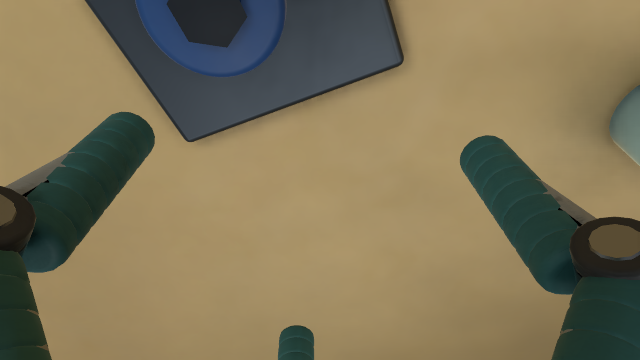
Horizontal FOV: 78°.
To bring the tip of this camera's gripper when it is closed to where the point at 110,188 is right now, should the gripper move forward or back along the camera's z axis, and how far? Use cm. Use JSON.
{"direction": "back", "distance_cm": 4.3}

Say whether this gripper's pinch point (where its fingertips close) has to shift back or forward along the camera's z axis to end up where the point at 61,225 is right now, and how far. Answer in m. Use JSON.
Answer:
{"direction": "back", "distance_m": 0.058}

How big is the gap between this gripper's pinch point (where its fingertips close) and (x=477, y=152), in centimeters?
5.7

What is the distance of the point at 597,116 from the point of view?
0.211 metres

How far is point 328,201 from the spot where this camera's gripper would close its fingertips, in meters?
0.122

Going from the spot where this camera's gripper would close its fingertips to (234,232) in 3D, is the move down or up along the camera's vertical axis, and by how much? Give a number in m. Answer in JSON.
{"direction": "down", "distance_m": 0.022}

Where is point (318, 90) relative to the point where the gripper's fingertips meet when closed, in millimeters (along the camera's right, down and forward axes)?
(4, -58, 66)

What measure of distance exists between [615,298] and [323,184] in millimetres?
186

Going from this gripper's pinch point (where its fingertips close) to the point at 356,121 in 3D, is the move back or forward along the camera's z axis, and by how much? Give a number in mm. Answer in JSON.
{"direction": "forward", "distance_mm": 86}

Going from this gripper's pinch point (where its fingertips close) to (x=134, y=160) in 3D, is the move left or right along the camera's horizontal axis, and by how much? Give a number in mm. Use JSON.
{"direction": "left", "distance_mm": 41}

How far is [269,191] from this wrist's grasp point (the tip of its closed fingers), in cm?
12.0

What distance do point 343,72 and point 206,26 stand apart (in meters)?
0.071

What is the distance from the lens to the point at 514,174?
0.307 ft

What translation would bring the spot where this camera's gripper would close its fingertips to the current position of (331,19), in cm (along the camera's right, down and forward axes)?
(1.0, -8.5, 4.5)

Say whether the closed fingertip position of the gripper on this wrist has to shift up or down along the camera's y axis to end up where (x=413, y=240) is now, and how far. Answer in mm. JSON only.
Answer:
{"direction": "down", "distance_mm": 28}

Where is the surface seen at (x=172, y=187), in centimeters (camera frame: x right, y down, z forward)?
(-9.2, 0.5, 24.5)

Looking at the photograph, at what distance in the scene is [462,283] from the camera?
0.300 meters

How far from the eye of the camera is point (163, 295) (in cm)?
31.3

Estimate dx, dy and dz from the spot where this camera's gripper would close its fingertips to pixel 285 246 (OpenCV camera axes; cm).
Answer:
(-1.9, 3.3, 14.7)

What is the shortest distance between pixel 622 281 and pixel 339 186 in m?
0.183
